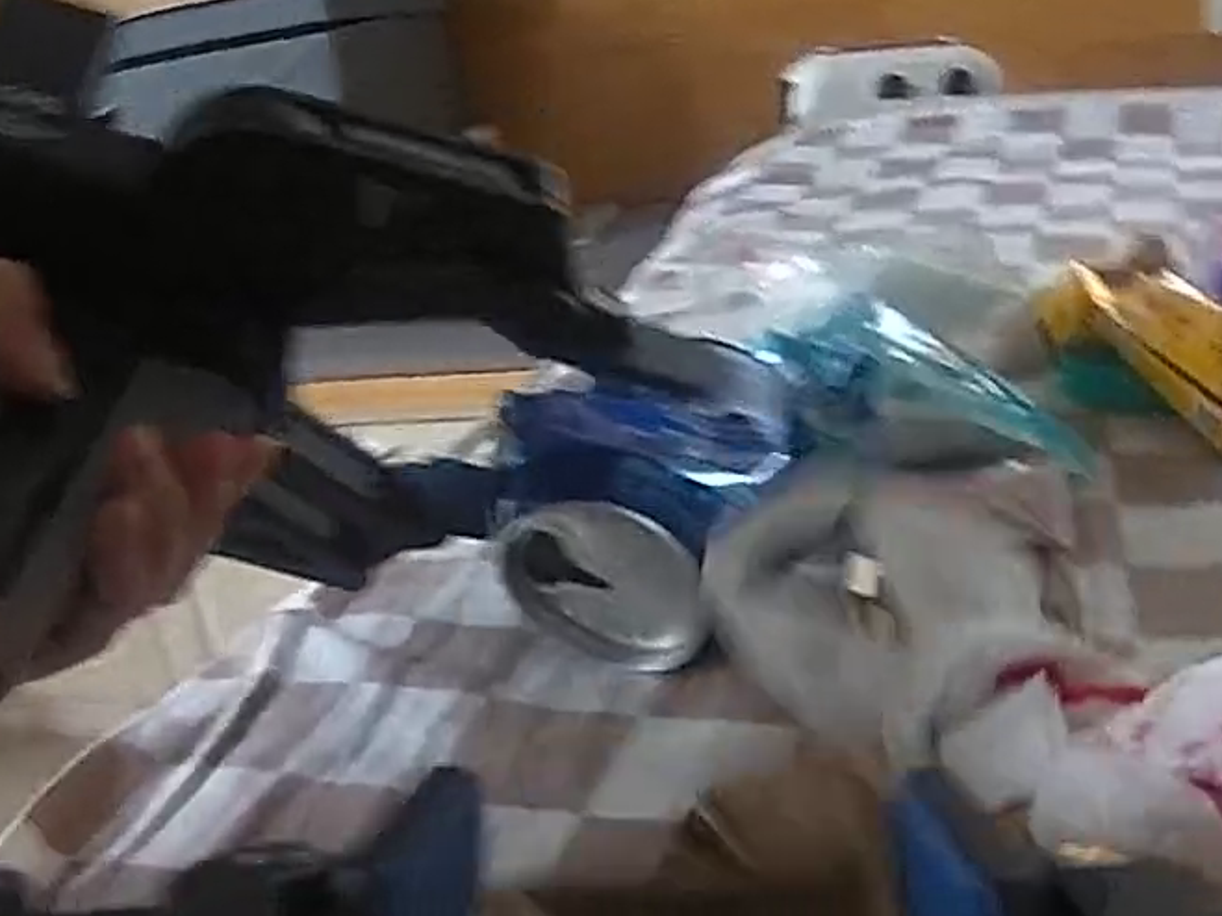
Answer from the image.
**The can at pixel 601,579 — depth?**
About 338 millimeters from the camera.

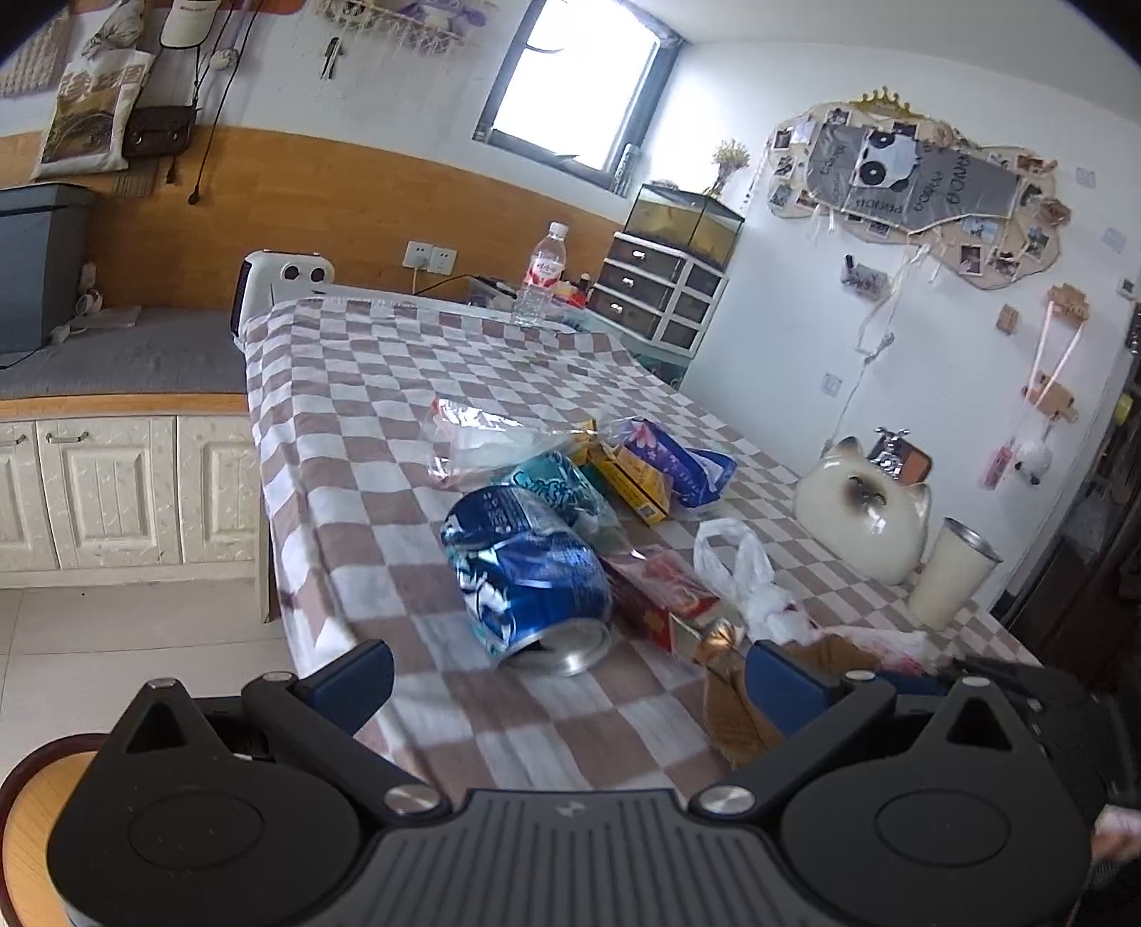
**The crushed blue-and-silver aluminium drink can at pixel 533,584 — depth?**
About 222 millimeters from the camera.

